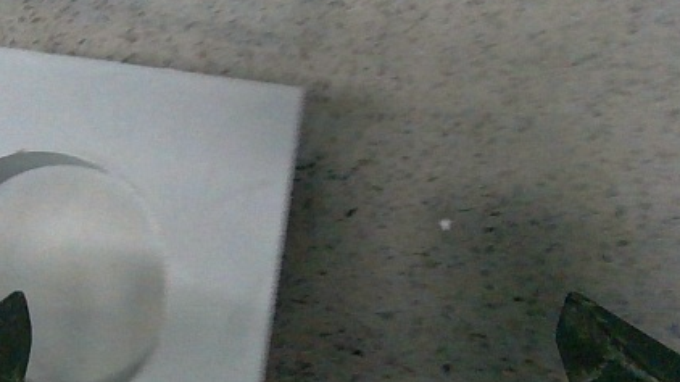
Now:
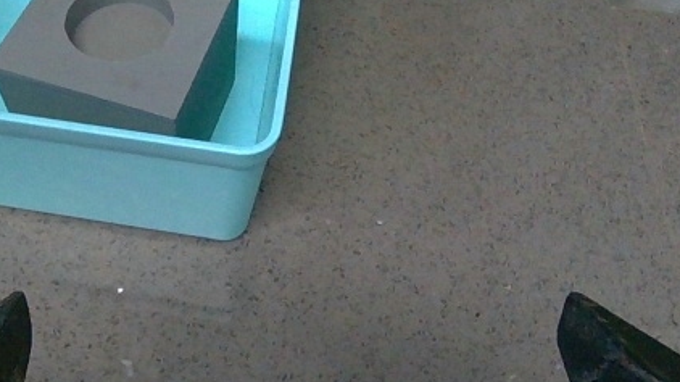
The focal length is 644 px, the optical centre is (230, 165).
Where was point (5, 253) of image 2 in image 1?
out of view
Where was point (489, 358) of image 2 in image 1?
out of view
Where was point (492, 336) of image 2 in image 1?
out of view
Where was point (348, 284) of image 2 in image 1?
out of view
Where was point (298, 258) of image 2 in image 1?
out of view
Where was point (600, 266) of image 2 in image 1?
out of view
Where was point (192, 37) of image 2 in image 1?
out of view
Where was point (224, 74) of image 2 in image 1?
out of view
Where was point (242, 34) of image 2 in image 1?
out of view
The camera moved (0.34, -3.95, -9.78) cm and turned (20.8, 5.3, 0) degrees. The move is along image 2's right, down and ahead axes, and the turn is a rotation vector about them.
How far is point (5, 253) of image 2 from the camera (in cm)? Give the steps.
Same point in image 1: out of view, so can't triangulate
Estimated depth: about 31.9 cm
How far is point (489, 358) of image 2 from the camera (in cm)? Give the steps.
Same point in image 1: out of view, so can't triangulate
Estimated depth: about 30.0 cm
